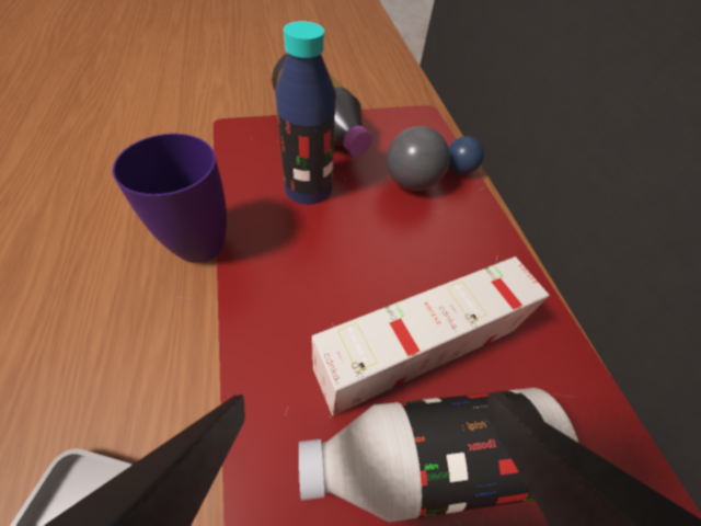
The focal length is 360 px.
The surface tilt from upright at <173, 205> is 1 deg.
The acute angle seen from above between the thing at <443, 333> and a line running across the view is 25 deg.
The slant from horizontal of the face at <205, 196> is 89 deg.
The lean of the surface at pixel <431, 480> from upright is 60 deg.
